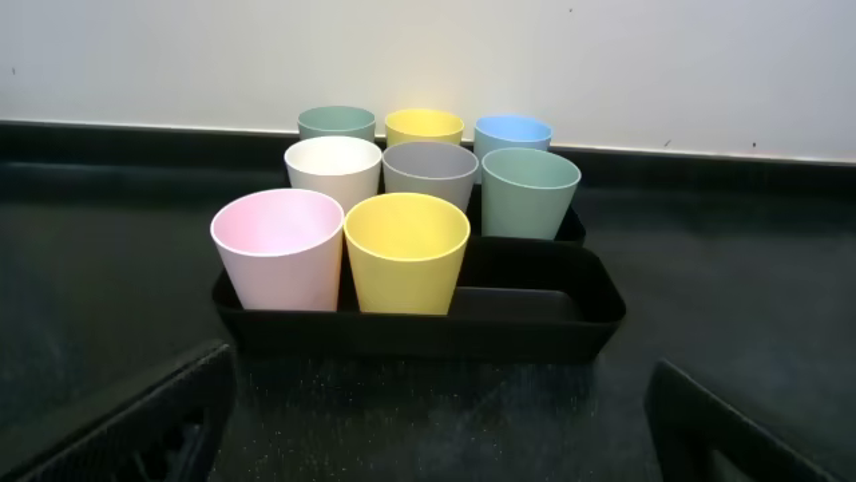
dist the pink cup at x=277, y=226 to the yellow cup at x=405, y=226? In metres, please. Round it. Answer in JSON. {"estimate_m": 0.09}
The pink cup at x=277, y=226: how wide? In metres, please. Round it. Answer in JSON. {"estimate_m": 0.07}
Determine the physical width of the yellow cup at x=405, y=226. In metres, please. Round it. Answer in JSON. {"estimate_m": 0.06}
